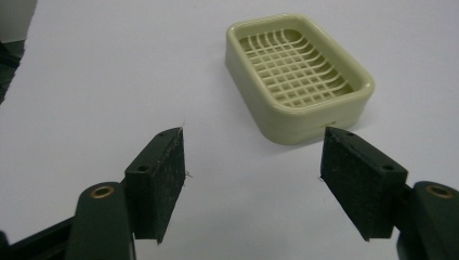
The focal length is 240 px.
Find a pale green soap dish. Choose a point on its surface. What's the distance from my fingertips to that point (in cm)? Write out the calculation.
Where the fingertips would meet: pixel (249, 145), depth: about 11.4 cm
Pale green soap dish: pixel (304, 85), depth: about 19.2 cm
Forward = object depth - fingertip depth = 19.2 - 11.4 = 7.8 cm
Right of the fingertips: about 5.2 cm
Down from the fingertips: about -4.4 cm
Total distance = sqrt(forward^2 + right^2 + down^2) = sqrt(7.8^2 + 5.2^2 + (-4.4)^2) = 10.4 cm
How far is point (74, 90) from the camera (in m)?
0.21
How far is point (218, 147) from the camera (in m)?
0.18
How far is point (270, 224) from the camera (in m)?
0.14
